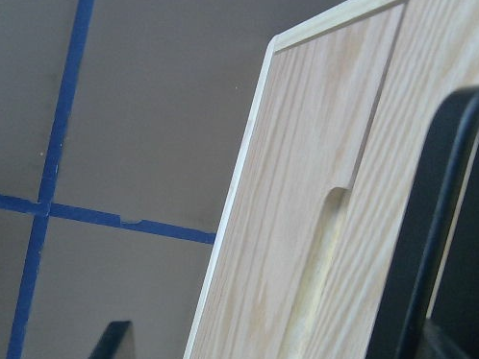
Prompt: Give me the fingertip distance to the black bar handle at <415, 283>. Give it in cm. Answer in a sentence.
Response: The straight-line distance between the gripper tips and the black bar handle at <415, 283> is 5.5 centimetres.

